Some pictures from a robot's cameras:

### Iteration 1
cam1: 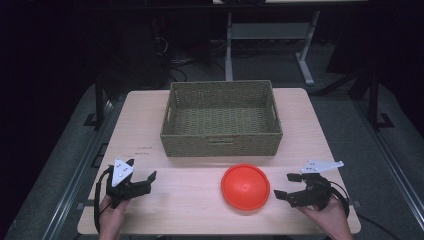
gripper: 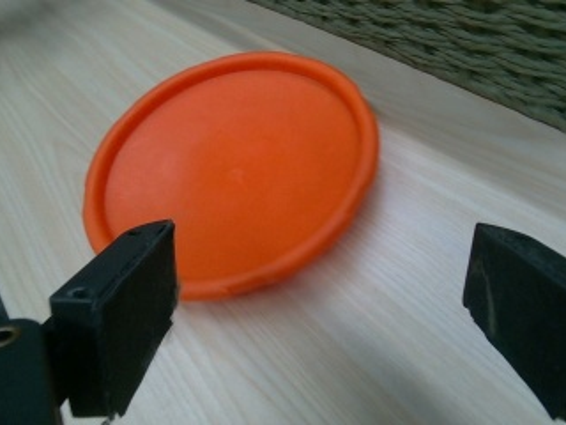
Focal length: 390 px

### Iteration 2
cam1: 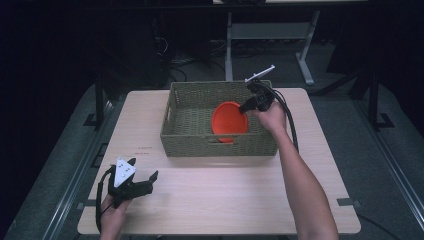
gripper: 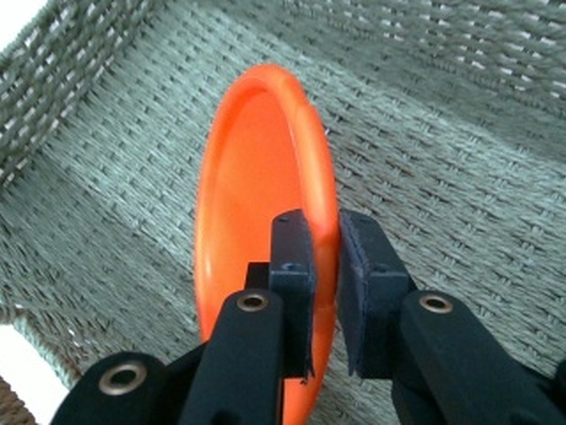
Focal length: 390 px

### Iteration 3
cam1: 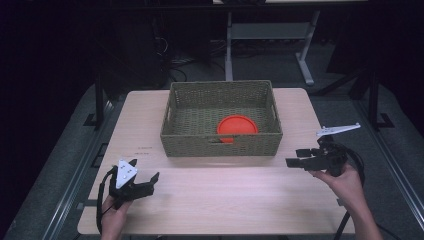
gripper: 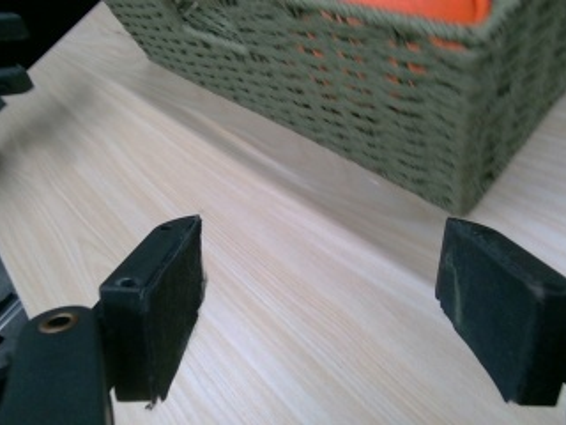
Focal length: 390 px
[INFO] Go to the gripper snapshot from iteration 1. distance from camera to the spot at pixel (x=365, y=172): 16.7 centimeters
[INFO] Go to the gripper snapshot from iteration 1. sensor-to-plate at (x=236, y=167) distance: 20.4 centimeters
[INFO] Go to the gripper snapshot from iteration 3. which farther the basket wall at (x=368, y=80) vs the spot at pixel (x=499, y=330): the basket wall at (x=368, y=80)
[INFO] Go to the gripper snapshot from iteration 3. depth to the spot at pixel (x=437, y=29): 13.2 centimeters
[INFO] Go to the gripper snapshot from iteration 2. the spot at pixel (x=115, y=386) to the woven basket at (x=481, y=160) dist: 21.9 centimeters
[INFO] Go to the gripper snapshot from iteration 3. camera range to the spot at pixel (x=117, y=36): 50.0 centimeters
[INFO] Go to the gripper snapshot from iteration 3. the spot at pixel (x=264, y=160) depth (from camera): 29.6 centimeters
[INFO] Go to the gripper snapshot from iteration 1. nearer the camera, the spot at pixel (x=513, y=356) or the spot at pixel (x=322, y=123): the spot at pixel (x=513, y=356)
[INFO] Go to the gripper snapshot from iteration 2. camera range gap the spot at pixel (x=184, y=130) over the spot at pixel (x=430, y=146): 4.5 centimeters
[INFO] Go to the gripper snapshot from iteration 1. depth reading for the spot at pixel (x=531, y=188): 16.5 centimeters
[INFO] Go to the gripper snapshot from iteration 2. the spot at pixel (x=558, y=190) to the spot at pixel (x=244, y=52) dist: 21.6 centimeters
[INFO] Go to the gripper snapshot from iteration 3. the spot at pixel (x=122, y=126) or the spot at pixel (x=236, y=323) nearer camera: the spot at pixel (x=236, y=323)
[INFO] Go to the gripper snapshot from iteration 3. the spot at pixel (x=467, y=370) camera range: 18.3 centimeters
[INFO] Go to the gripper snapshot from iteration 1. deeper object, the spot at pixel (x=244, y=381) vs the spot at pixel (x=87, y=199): the spot at pixel (x=87, y=199)
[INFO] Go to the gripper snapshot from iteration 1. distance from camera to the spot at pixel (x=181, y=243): 18.3 centimeters
